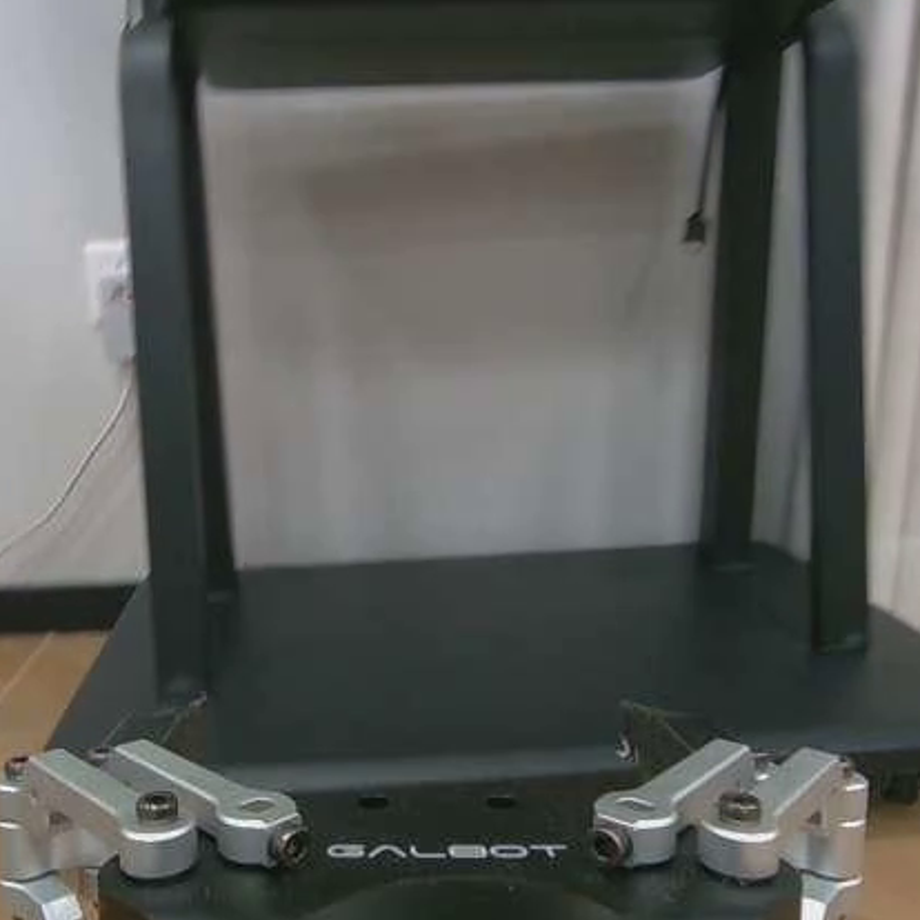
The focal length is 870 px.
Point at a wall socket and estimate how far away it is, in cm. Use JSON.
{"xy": [105, 256], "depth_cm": 90.2}
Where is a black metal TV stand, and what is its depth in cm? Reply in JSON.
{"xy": [461, 667], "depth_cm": 69.4}
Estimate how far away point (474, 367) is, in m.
0.944
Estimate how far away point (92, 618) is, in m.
1.008
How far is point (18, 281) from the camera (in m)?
0.912
